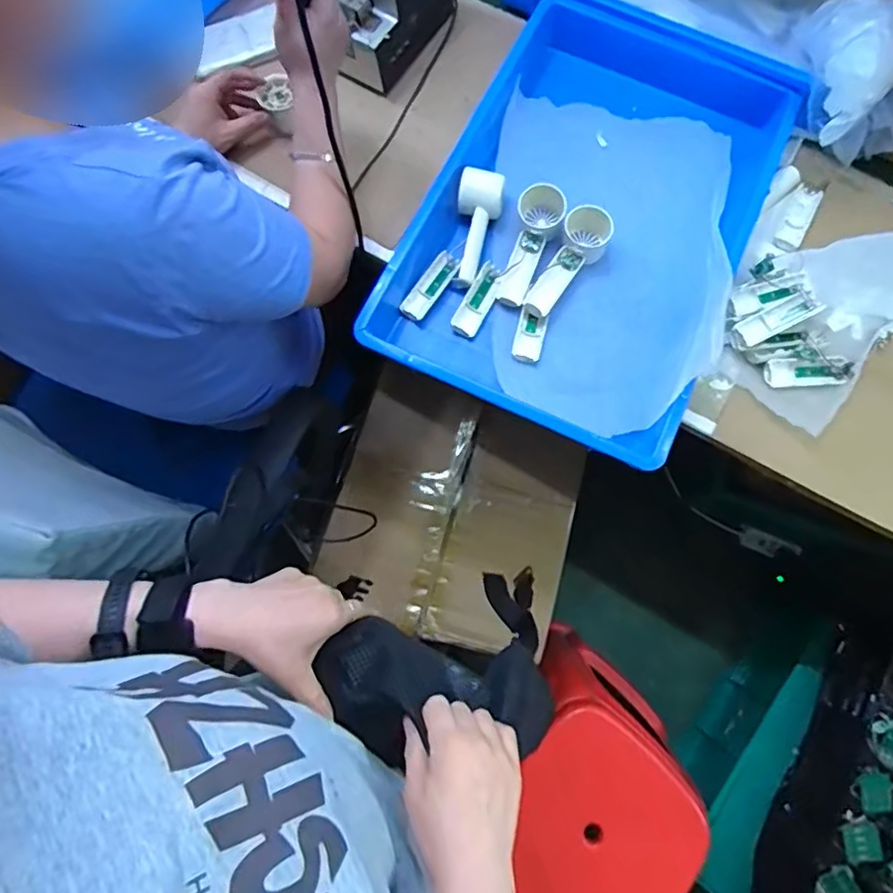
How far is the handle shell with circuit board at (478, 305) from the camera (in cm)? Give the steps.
Edge pixels: (496, 269), (458, 335)
Physical size ≈ 9.5 cm
Size in the image = √((496 - 458)² + (335 - 269)²) = 76 px
Focal length ≈ 570 px
Depth = focal length × physical size / size in the image = 570 × 9.5 / 76 = 71.2 cm
